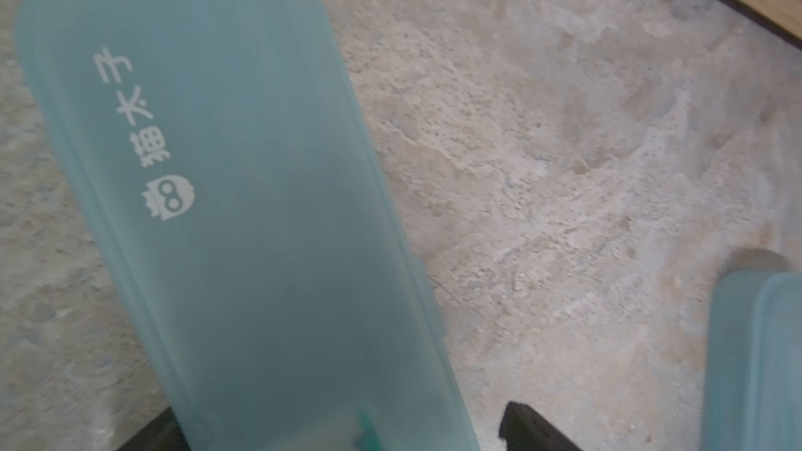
From the end effector fingertips to the teal case @ (179, 54) it is 0.11 m.
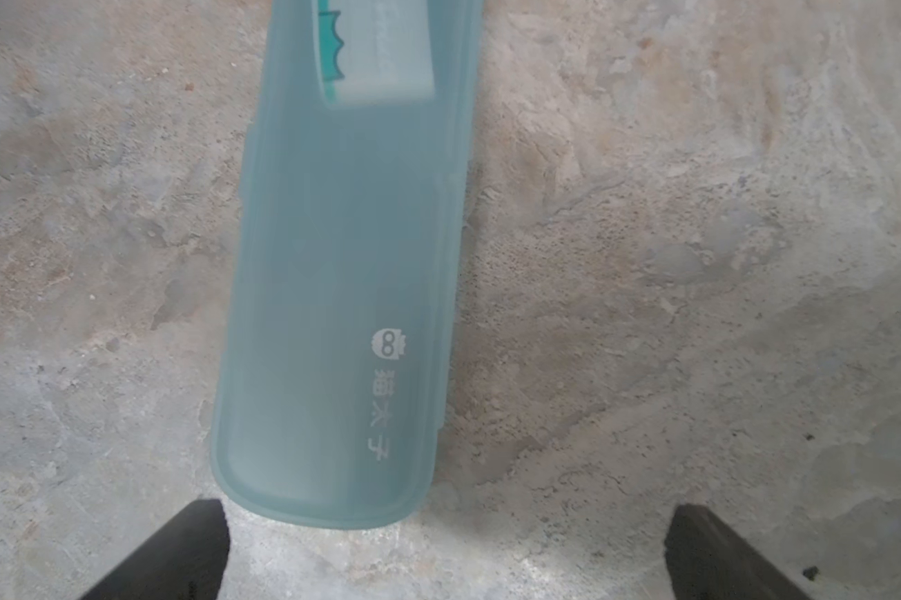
From the end effector fingertips to the translucent round-ended teal case @ (356, 149) it is 0.12 m.
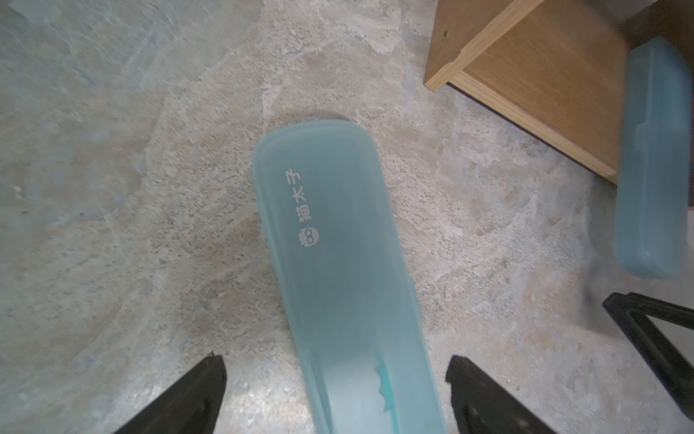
From the end effector fingertips to the teal case @ (324, 202) it is 0.07 m.
